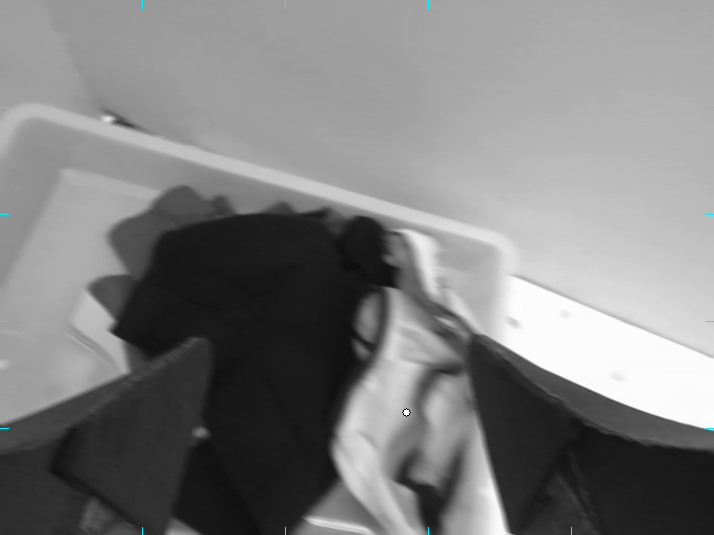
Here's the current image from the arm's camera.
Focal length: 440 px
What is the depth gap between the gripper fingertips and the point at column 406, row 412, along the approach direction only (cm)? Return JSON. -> {"answer_cm": 3.9}
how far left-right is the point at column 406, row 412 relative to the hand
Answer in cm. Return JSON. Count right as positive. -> {"right_cm": 3.6}
